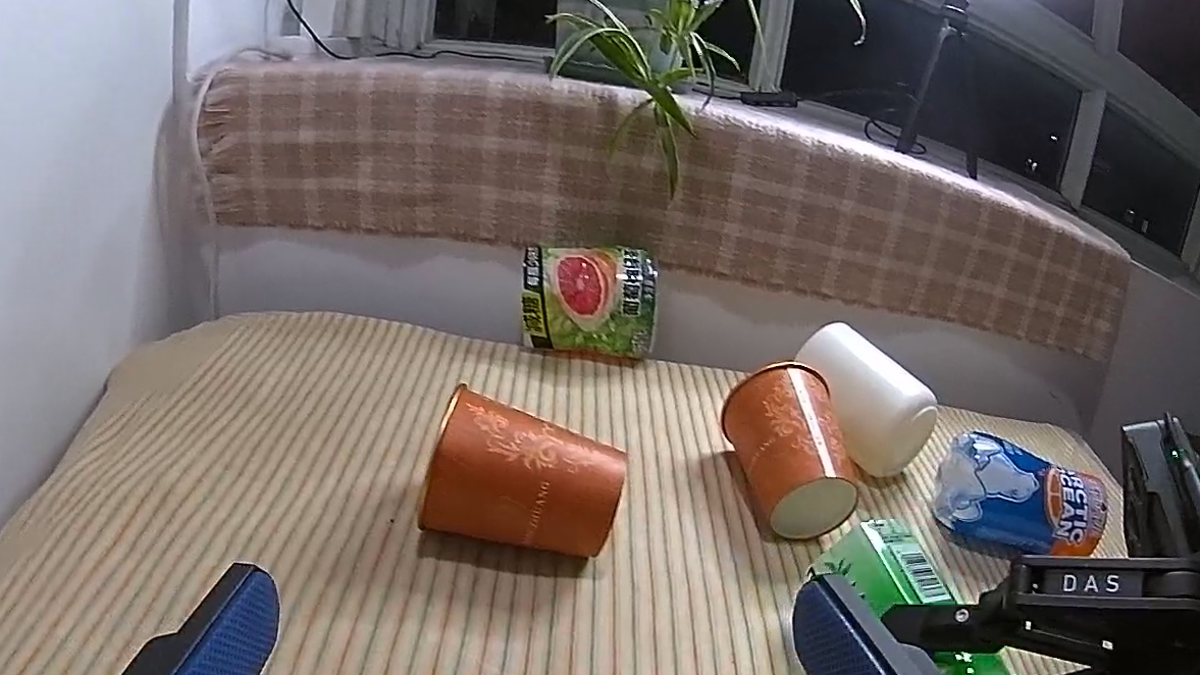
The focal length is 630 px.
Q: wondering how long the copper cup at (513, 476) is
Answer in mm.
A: ~83 millimeters
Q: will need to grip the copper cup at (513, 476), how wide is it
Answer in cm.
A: ~5.8 centimeters
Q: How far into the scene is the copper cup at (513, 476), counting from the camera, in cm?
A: ~26.8 centimeters
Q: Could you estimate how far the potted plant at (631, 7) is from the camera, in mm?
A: ~482 millimeters
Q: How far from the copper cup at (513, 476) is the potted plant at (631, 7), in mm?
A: ~451 millimeters
